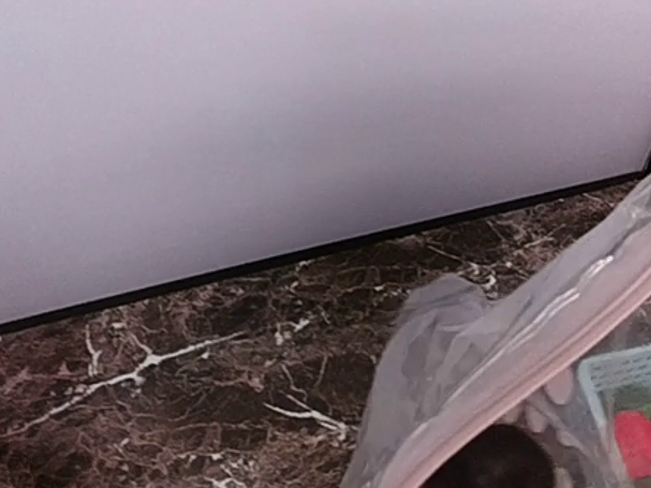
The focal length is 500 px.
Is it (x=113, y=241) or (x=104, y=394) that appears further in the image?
(x=113, y=241)

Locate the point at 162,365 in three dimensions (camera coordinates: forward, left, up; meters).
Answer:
(0.487, 0.168, -0.123)

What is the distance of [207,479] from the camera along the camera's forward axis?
0.400 metres

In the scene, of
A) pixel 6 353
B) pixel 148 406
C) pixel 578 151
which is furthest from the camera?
pixel 578 151

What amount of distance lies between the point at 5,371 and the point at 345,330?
0.390 metres

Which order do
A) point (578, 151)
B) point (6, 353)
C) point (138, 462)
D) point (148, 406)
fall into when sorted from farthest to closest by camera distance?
1. point (578, 151)
2. point (6, 353)
3. point (148, 406)
4. point (138, 462)

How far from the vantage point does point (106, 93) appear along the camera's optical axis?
0.421 meters

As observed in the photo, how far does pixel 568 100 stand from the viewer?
0.583m

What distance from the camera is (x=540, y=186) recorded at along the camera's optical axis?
26.47 inches

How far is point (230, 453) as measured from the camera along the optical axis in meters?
0.418

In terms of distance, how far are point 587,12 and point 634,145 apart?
0.280 m

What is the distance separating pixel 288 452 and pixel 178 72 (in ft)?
1.162

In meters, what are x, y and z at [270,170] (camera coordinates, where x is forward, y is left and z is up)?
(0.533, 0.059, 0.078)

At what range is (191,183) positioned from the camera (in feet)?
1.684

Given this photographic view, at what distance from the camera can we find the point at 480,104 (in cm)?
55.1

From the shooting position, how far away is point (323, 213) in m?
0.593

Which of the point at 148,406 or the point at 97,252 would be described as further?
the point at 97,252

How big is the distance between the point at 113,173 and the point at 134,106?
3.01 inches

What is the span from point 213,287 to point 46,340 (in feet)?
0.687

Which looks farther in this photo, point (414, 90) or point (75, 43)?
point (414, 90)

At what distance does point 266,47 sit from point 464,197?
33.3 cm

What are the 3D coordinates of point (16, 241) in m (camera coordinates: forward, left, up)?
(0.484, 0.341, 0.004)

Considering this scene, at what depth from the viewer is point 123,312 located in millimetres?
539
